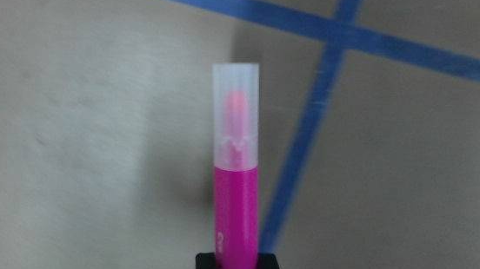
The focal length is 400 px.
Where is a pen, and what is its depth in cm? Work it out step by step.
Pixel: (235, 80)
Endpoints: (215, 202), (256, 202)
Size in the image = 256 - 215 = 41 px
Actual size: about 1.4 cm
Depth = focal length * actual size / size in the image = 400 * 1.4 / 41 = 13.7 cm
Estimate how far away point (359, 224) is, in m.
0.197
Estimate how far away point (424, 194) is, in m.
0.194
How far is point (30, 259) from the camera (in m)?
0.198
